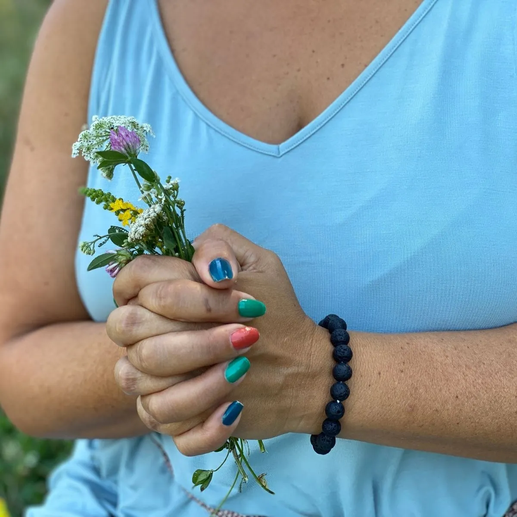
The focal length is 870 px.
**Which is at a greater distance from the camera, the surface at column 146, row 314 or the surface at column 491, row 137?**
The surface at column 491, row 137.

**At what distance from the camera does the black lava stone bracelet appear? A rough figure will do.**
Approximately 0.46 m.

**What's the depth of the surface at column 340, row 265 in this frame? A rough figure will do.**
Approximately 0.52 m.

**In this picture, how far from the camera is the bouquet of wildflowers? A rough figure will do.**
Approximately 0.44 m.

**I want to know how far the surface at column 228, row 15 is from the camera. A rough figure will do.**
Approximately 0.58 m.

